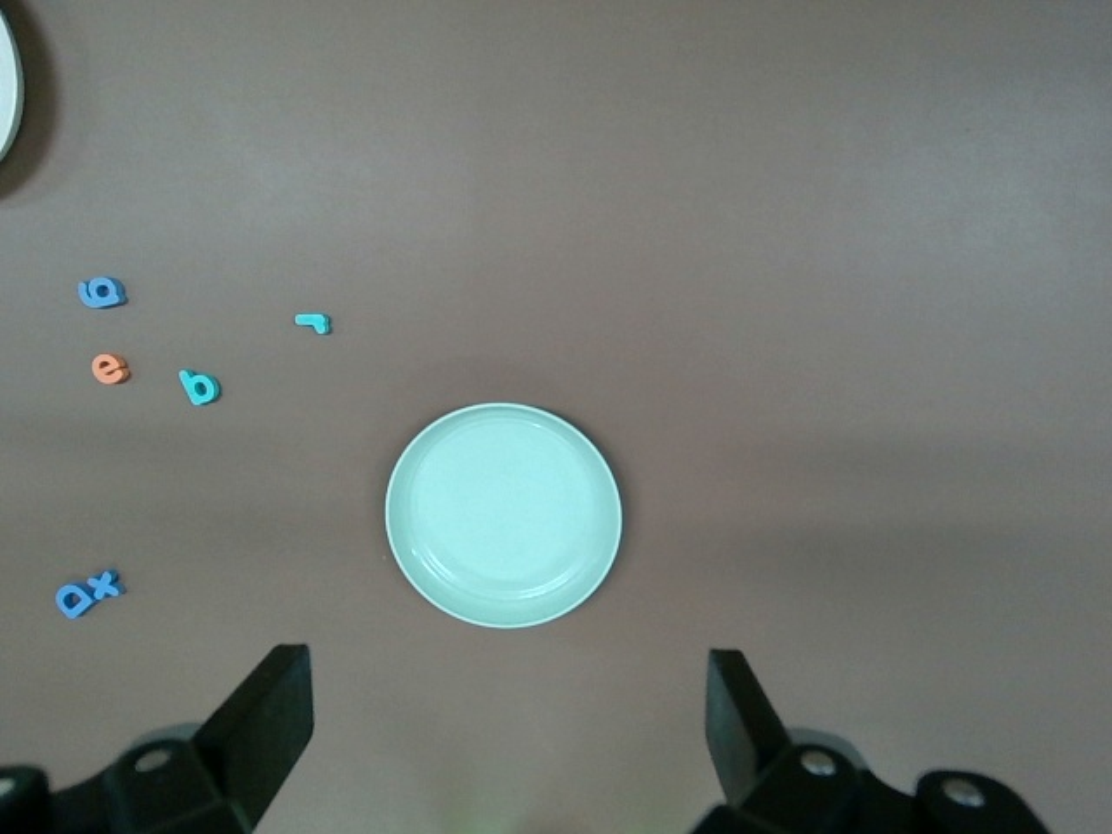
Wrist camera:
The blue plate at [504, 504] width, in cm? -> 20
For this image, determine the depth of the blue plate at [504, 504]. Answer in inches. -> 23
